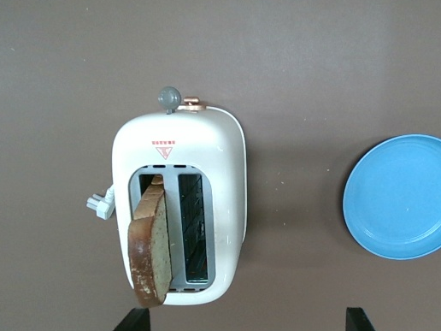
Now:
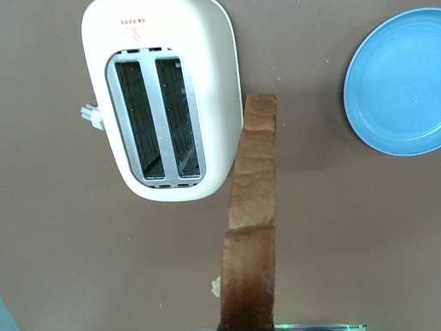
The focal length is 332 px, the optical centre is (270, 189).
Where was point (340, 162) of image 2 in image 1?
[336, 260]
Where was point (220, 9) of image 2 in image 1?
[234, 122]
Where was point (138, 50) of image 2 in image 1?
[164, 166]
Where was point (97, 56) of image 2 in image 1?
[123, 169]
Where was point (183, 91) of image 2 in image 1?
[198, 197]
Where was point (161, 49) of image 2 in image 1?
[185, 166]
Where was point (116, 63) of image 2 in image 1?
[141, 175]
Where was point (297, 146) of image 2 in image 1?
[296, 244]
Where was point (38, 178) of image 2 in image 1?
[29, 260]
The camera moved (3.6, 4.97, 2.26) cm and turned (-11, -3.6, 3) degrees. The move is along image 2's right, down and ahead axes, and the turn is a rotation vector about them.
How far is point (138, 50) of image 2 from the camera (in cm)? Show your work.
Same point in image 1: (164, 166)
Lens distortion: small
Corrected for the turn = (164, 166) rotated by (11, 3.6, -3) degrees = (181, 107)
Disparity in y = 107 − 50 = 57 px
Pixels from centre = 107 − 189 = -82 px
Depth = (focal length × move down − pixels from centre × move ahead) ÷ disparity = (332 × 4.97 − (-82) × 2.26) ÷ 57 = (1650.04 − (-185.32)) ÷ 57 = 1835.36 ÷ 57 = 32.2 cm
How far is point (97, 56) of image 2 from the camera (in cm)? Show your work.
Same point in image 1: (123, 169)
Lens distortion: small
Corrected for the turn = (123, 169) rotated by (11, 3.6, -3) degrees = (141, 112)
Disparity in y = 112 − 56 = 56 px
Pixels from centre = 112 − 189 = -77 px
Depth = (focal length × move down − pixels from centre × move ahead) ÷ disparity = (332 × 4.97 − (-77) × 2.26) ÷ 56 = (1650.04 − (-174.02)) ÷ 56 = 1824.06 ÷ 56 = 32.6 cm
